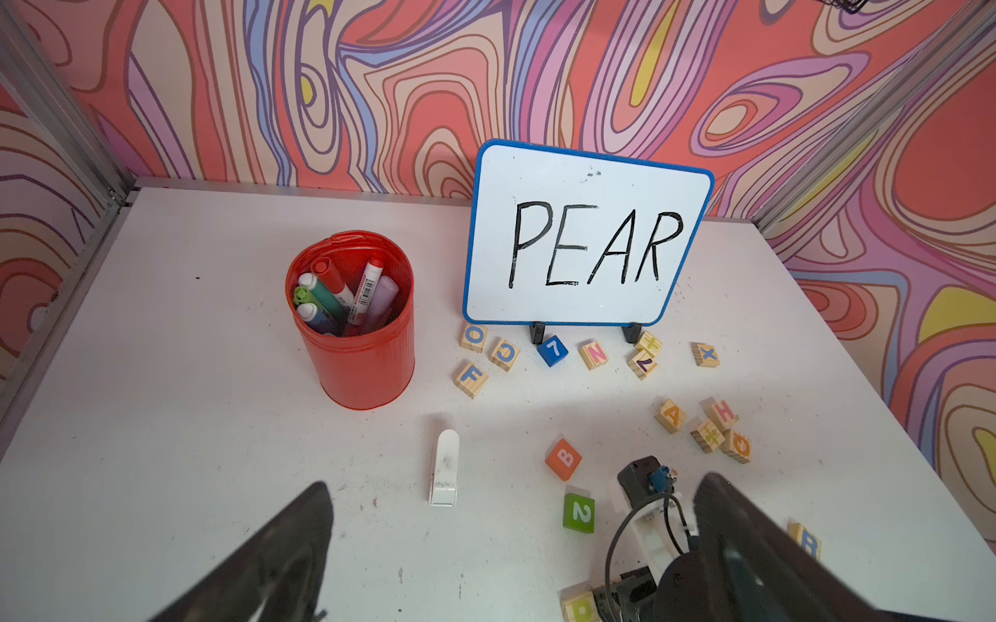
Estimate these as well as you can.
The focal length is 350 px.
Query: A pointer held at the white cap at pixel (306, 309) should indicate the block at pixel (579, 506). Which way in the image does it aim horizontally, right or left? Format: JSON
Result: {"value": "right"}
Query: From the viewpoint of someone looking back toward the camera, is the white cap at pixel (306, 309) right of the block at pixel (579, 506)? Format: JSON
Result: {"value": "yes"}
